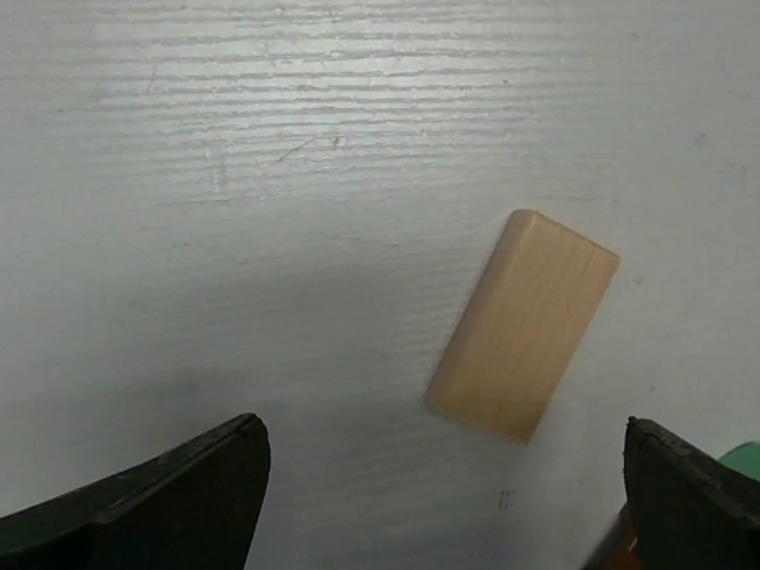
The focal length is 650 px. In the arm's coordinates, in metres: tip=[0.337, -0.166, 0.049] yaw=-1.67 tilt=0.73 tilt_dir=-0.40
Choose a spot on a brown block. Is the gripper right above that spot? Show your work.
Brown block: pixel (546, 279)
Spot straight below the gripper: (414, 393)
Error right in the picture ~ 0.034 m
Error up in the picture ~ 0.034 m
Picture right, in the arm's axes = (cos(yaw), sin(yaw)) = (cos(-1.67), sin(-1.67)) = (-0.099, -0.995)
Picture up, in the arm's axes = (-sin(yaw), cos(yaw)) = (0.995, -0.099)
Move = error right * picture right + error up * picture up = 0.034 * (-0.099, -0.995) + 0.034 * (0.995, -0.099) = (0.030, -0.037) m
Goal = tip + move = (0.337, -0.166) + (0.030, -0.037) = (0.367, -0.203) m
Distance to move = sqrt(0.030**2 + (-0.037)**2) = 0.048 m
Lined up (within 0.02 m)? 0.048 >= 0.02, so no
